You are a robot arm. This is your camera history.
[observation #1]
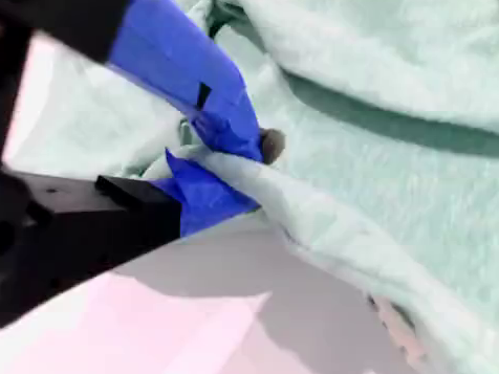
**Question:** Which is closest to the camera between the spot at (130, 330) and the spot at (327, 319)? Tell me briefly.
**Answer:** Looks like the spot at (327, 319).

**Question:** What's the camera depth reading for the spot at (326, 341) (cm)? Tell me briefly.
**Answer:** About 12.1cm.

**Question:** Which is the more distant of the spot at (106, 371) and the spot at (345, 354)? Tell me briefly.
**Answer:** The spot at (106, 371).

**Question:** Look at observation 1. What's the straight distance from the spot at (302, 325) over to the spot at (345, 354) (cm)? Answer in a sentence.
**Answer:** They're about 1.7cm apart.

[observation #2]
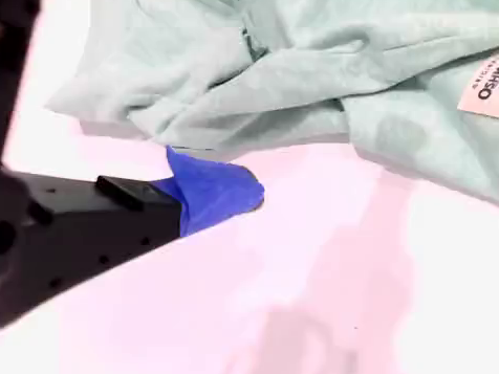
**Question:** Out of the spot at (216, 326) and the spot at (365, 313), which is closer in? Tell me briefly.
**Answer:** The spot at (365, 313), by the look of it.

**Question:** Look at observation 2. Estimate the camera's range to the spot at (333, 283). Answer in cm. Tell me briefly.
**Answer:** Roughly 16.1cm from the viewpoint.

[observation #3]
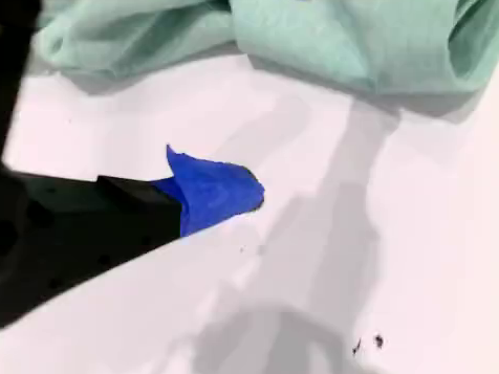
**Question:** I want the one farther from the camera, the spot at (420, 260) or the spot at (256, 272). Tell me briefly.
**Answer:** The spot at (256, 272).

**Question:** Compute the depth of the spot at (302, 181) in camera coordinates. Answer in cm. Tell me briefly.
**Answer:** About 14.9cm.

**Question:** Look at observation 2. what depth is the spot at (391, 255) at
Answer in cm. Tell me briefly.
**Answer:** Around 14.8cm.

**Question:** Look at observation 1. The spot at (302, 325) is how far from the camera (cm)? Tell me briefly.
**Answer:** 12.8cm.

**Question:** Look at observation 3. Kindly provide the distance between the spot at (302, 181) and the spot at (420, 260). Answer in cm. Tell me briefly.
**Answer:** 5.0cm or so.

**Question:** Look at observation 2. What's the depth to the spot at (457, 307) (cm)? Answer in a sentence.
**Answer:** I'd estimate 13.1cm.

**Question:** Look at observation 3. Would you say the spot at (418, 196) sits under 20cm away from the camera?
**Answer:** Yes

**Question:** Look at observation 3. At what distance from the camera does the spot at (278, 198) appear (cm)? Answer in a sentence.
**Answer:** The camera is 15.2cm from the spot at (278, 198).

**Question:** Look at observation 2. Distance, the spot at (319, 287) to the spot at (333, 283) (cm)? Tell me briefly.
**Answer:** roughly 0.6cm

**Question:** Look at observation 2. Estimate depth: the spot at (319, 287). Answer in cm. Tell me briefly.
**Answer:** About 16.4cm.

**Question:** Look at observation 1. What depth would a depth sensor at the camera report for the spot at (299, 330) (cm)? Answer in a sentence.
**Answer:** It's 12.8cm away.

